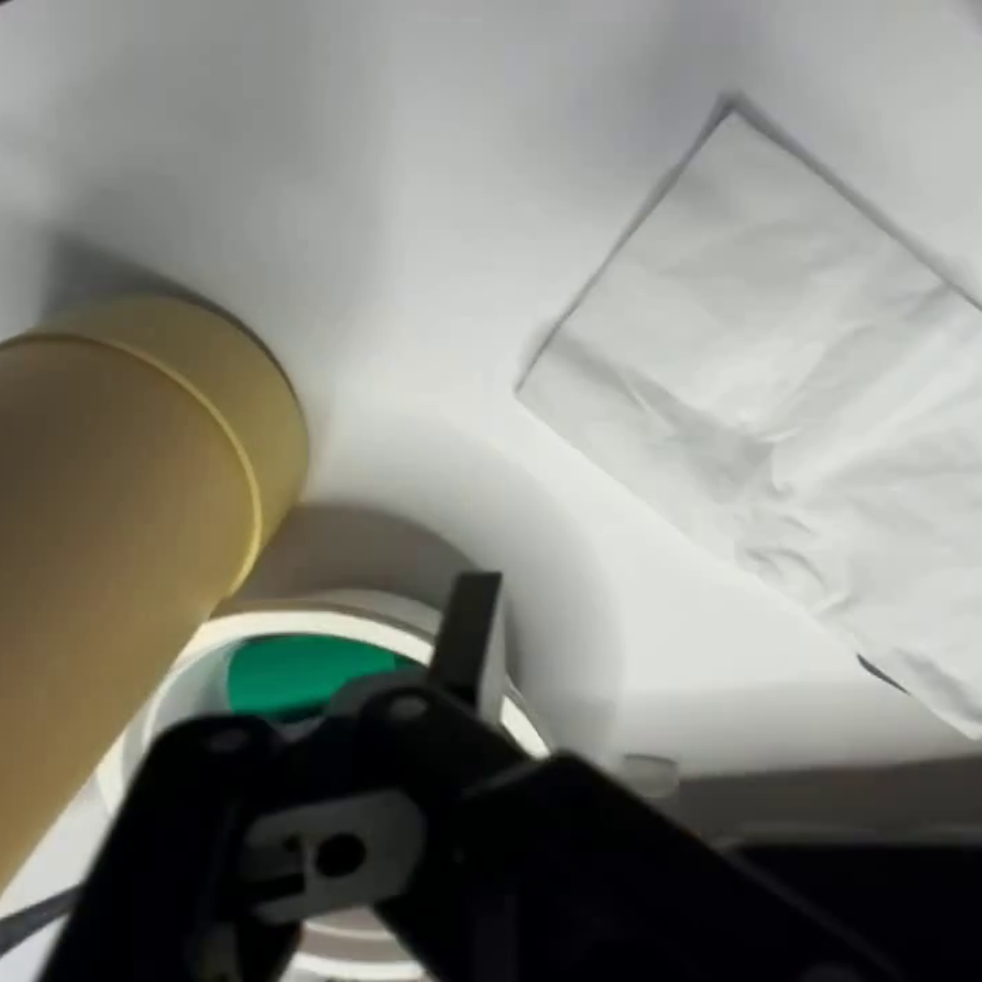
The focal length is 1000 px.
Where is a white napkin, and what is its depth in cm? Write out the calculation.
Location: (839, 424)
Opposite edges: (762, 579), (976, 308)
Apparent span = sqrt((976 - 762)^2 + (579 - 308)^2) = 345 px
Physical span: about 11.0 cm
Depth = focal length * physical span / apparent span = 1000 * 11.0 / 345 = 31.9 cm
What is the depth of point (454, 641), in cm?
13.4
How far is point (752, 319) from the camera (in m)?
0.30
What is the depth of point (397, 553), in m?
0.35
